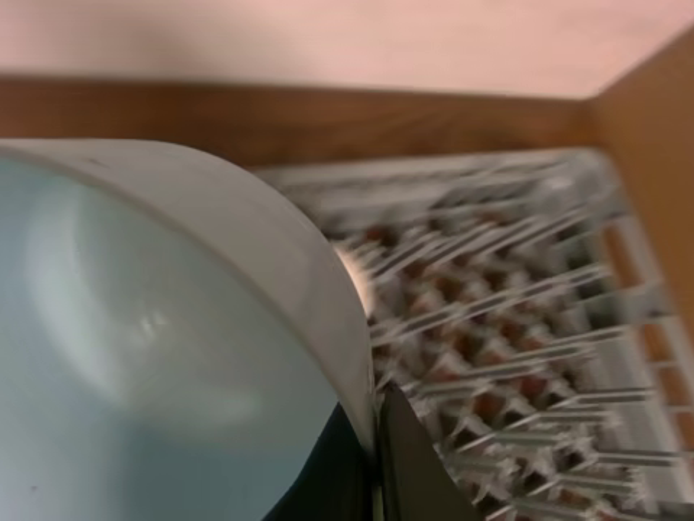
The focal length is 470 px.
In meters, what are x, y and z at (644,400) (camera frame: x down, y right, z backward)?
(0.126, 0.269, -0.413)

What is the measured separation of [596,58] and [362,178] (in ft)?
1.290

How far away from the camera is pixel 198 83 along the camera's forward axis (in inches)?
15.85

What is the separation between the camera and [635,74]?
0.565 meters

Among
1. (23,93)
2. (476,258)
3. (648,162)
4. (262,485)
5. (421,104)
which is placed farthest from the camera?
(648,162)

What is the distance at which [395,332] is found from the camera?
0.383m

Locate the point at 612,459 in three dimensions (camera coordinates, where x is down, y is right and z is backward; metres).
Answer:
(0.183, 0.244, -0.420)

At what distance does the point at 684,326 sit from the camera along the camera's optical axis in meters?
0.544

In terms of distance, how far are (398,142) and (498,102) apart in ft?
0.549

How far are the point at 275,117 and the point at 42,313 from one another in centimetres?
32.4

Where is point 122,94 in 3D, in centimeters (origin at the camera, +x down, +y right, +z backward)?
(-13.1, -17.7, -37.4)

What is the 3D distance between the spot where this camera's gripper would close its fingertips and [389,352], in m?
0.285

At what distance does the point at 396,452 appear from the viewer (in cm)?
6.7

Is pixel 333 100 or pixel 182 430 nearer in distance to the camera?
pixel 182 430

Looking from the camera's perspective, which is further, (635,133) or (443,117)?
(635,133)

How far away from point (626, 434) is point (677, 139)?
1.123ft

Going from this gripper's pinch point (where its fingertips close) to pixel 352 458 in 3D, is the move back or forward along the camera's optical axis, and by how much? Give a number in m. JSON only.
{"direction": "back", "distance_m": 0.029}

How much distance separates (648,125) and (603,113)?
0.208 feet

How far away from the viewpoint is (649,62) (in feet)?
1.797

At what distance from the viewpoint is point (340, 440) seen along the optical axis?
0.234ft

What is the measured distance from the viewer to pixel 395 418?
0.257 ft

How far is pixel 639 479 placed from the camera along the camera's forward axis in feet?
1.390

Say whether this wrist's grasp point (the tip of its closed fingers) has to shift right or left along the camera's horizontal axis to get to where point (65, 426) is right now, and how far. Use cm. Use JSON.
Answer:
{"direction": "left", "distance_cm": 8.2}

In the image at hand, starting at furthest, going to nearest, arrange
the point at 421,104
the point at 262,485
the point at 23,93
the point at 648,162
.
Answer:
the point at 648,162, the point at 421,104, the point at 23,93, the point at 262,485

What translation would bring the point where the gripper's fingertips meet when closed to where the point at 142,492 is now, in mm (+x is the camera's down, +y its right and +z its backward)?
(31, -61, -39)

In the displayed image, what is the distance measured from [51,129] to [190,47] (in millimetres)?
119

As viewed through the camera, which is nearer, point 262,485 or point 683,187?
point 262,485
